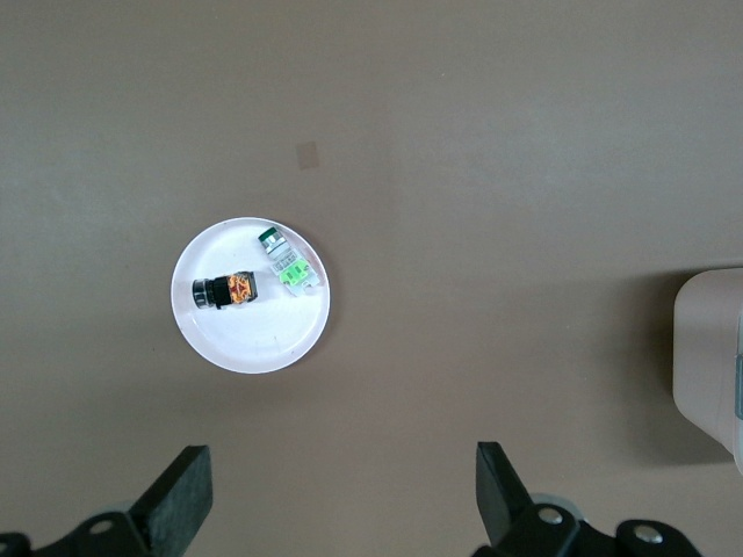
> In which direction, left or right, would the small white plate at 255,346 need to slide to be horizontally centred in this wrist-camera image?
Right
> Where is the white lidded box at 711,348 relative to the small white plate at 255,346 in the image, left or right?
Right
> Can you tell me if the white lidded box at 711,348 is right or left of the orange switch in this shot?
Right
> Given a maximum jaw aperture of 140 millimetres, is the small white plate at 255,346 narrow enough to be grasped between the jaws? (Y/N)
N
